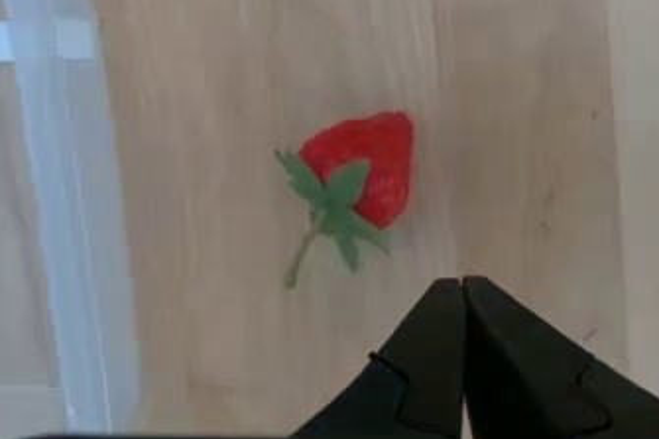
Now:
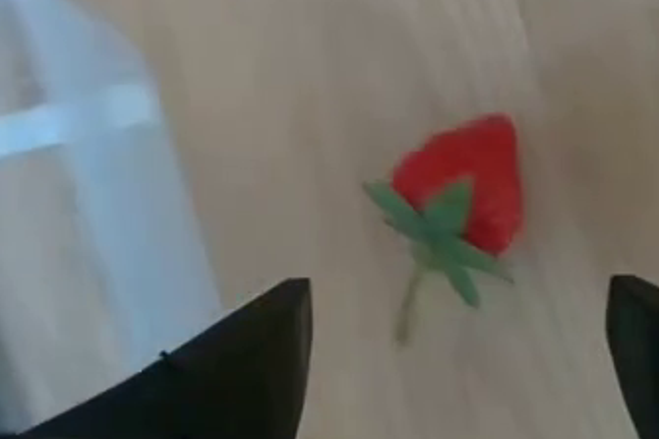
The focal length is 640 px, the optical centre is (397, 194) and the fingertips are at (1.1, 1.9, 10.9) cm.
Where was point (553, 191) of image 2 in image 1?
[436, 182]
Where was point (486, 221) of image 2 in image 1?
[376, 200]
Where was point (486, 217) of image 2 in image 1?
[377, 197]
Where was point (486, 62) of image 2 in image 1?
[399, 62]
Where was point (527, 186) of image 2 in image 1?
[415, 174]
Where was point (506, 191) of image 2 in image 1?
[396, 179]
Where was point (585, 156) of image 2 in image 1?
[466, 157]
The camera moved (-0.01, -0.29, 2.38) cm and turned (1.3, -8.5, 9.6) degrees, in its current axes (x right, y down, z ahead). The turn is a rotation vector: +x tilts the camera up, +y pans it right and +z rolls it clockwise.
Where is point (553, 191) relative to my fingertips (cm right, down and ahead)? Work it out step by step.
Same point in image 1: (436, 182)
Lens distortion: small
Without the rotation = (436, 182) rotated by (-1.3, 8.5, -9.6) degrees = (531, 182)
Shift in x = 531 − 553 = -22 px
Pixels from centre = 531 − 397 = 134 px
Depth = (focal length × move right − pixels from centre × move ahead) ÷ shift = (640 × (-0.01) − 134 × 2.38) ÷ (-22) = (-6.4 − 318.92) ÷ (-22) = -325.32 ÷ (-22) = 14.8 cm
Right of the camera = (x − centre x) × depth ÷ focal length = (553 − 397) × 14.8 ÷ 640 = 3.6 cm
Down from the camera = (y − centre y) × depth ÷ focal length = (191 − 194) × 14.8 ÷ 640 = -0.1 cm
Offset = (right, down, depth) − fingertips = (3.6, -0.1, 14.8) − (1.1, 1.9, 10.9) = (2.5, -2.0, 3.9) cm
Between the fingers? no
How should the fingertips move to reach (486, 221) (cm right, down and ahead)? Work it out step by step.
Same point in image 1: (376, 200)
Lens distortion: small
Without the rotation = (376, 200) rotated by (-1.3, 8.5, -9.6) degrees = (473, 210)
Shift in x = 473 − 486 = -13 px
Pixels from centre = 473 − 397 = 76 px
Depth = (focal length × move right − pixels from centre × move ahead) ÷ shift = (640 × (-0.01) − 76 × 2.38) ÷ (-13) = (-6.4 − 180.88) ÷ (-13) = -187.28 ÷ (-13) = 14.4 cm
Right of the camera = (x − centre x) × depth ÷ focal length = (486 − 397) × 14.4 ÷ 640 = 2.0 cm
Down from the camera = (y − centre y) × depth ÷ focal length = (221 − 194) × 14.4 ÷ 640 = 0.6 cm
Offset = (right, down, depth) − fingertips = (2.0, 0.6, 14.4) − (1.1, 1.9, 10.9) = (0.9, -1.3, 3.5) cm
Between the fingers? no
